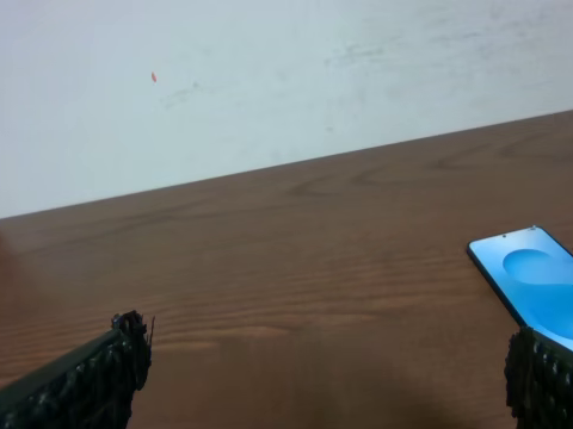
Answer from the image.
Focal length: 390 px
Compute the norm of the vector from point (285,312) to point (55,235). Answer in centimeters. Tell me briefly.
Point (285,312) and point (55,235) sit about 41.6 centimeters from each other.
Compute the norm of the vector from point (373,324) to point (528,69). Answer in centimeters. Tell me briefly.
Point (373,324) and point (528,69) sit about 48.4 centimeters from each other.
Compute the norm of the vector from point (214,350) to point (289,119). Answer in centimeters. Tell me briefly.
Point (214,350) and point (289,119) sit about 37.4 centimeters from each other.
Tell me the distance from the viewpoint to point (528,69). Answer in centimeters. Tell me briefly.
Seen from the camera, point (528,69) lies at a depth of 54.2 centimeters.
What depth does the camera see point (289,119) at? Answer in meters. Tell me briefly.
Relative to the camera, point (289,119) sits at a depth of 0.591 meters.
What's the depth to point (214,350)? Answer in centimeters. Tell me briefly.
From where the picture was taken, point (214,350) is about 32.7 centimeters away.
